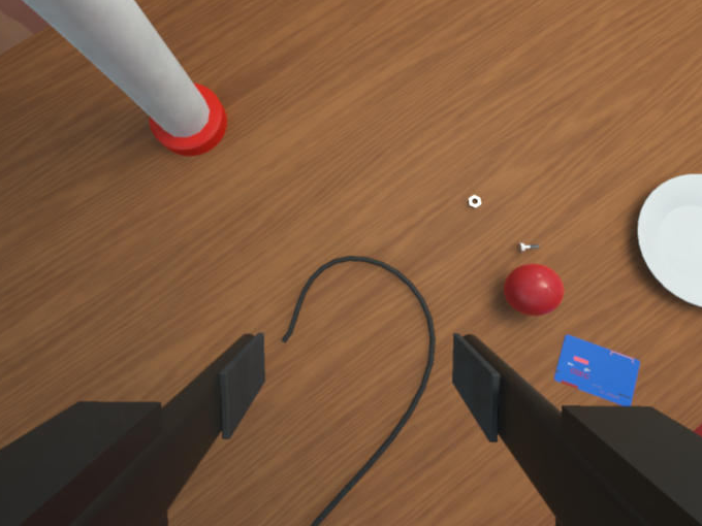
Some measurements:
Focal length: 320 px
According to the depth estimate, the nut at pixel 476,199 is 393 millimeters from the camera.
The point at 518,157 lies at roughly 406 millimeters from the camera.
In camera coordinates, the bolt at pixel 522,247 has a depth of 377 millimeters.
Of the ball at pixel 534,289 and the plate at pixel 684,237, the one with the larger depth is the plate.
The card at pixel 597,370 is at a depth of 367 millimeters.
